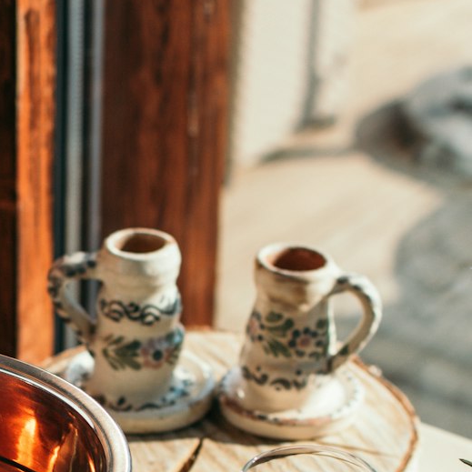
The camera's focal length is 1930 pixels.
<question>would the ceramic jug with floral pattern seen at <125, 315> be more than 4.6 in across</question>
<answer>no</answer>
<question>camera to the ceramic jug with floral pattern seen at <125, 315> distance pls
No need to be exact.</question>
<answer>Approximately 42 in.</answer>
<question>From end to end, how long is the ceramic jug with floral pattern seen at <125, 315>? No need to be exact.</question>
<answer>close to 4 in</answer>
